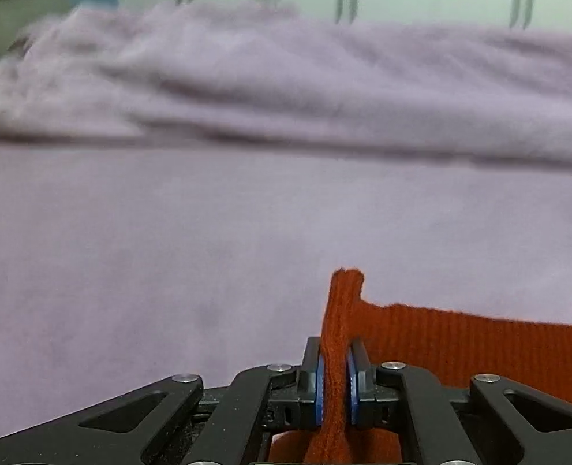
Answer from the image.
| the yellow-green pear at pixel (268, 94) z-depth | can't see any yellow-green pear |
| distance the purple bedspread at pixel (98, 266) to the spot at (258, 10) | 70 centimeters |
